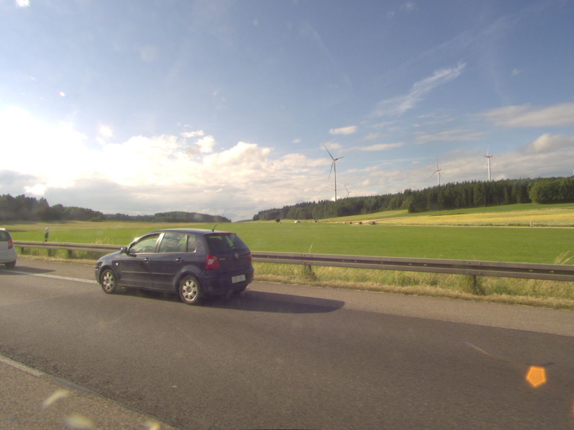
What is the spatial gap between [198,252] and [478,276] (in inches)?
241

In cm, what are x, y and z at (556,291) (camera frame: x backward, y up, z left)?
(-970, -202, -732)

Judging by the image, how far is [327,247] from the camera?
148 ft

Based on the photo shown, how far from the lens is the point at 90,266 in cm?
1308

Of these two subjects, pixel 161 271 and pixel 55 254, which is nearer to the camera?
pixel 161 271

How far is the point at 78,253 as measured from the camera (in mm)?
15840

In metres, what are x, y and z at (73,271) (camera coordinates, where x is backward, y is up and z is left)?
(-11.56, -1.82, 7.13)

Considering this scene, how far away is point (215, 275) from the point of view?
21.5 ft

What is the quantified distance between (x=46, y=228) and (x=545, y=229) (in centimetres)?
8836

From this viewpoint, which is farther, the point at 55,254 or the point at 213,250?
the point at 55,254

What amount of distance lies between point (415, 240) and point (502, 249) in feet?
63.3

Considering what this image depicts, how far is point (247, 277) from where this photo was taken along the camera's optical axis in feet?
23.9

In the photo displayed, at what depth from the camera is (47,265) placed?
1332 centimetres

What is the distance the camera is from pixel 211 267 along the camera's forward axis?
21.6ft

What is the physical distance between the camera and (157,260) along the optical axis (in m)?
7.09

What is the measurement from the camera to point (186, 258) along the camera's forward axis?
266 inches

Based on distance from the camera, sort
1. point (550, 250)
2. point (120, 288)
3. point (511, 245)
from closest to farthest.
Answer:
point (120, 288) → point (550, 250) → point (511, 245)

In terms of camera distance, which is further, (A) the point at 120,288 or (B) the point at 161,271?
(A) the point at 120,288

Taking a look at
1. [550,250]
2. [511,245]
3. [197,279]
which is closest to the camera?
[197,279]

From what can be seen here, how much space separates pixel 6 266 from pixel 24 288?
6.15 metres

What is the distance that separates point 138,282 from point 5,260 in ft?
28.1

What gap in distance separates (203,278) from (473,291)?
18.8 feet

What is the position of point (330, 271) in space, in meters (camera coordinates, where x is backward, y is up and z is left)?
(-14.09, -2.20, -1.73)
